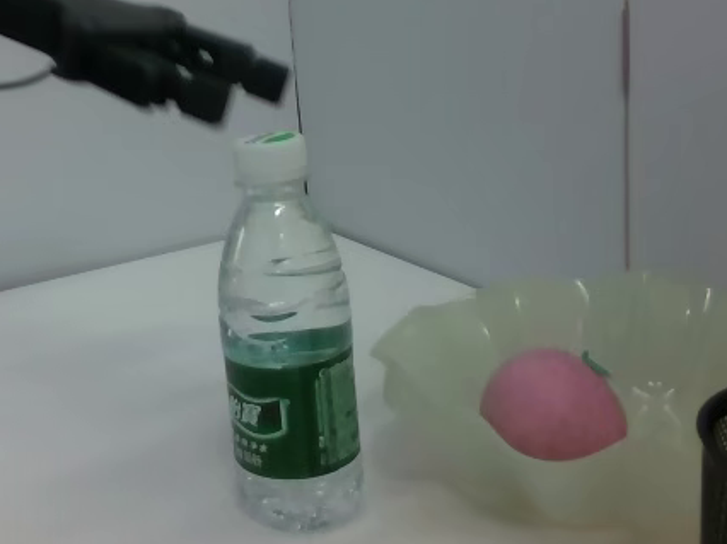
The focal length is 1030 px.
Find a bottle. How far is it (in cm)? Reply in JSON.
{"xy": [289, 343], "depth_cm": 44.7}
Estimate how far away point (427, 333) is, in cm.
55.9
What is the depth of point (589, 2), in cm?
61.1
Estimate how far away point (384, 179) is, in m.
0.857
